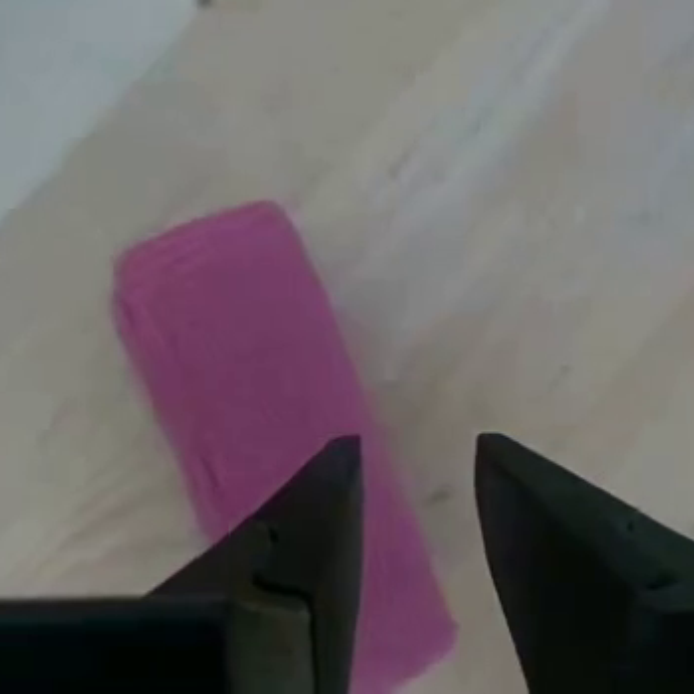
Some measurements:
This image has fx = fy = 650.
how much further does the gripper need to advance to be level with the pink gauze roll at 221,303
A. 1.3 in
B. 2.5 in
A. 1.3 in

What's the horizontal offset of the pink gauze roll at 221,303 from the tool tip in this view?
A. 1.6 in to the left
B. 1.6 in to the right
A. 1.6 in to the left

